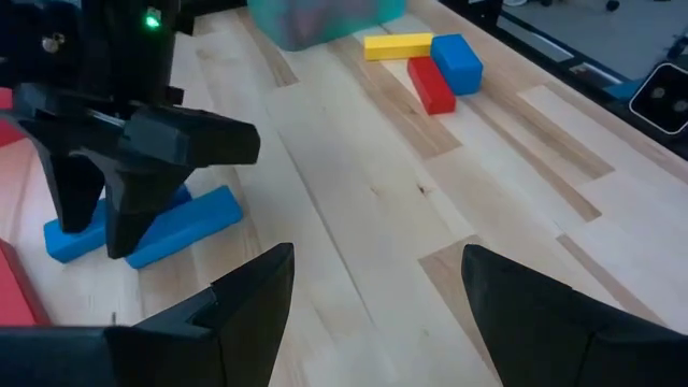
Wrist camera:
Pulled directly away from the camera, would the yellow oblong block seen at (385,46) lead the way ahead of the long blue oblong block seen at (211,213)?
a) yes
b) no
a)
Hauling the red oblong block seen at (438,98) over to the long blue oblong block seen at (211,213), which side of the red oblong block seen at (438,98) is the leading side, left or right?
a) right
b) left
b)
In which direction, rightward or leftward from the camera, would a sideways sweep of the long blue oblong block seen at (211,213) bring it into contact with the red oblong block seen at (438,98)?
a) leftward
b) rightward
b)
Suppose the lens is sharp at the distance of the yellow oblong block seen at (385,46). Is the long blue oblong block seen at (211,213) blurry from being in front of the focus or behind the focus?
a) in front of the focus
b) behind the focus
a)
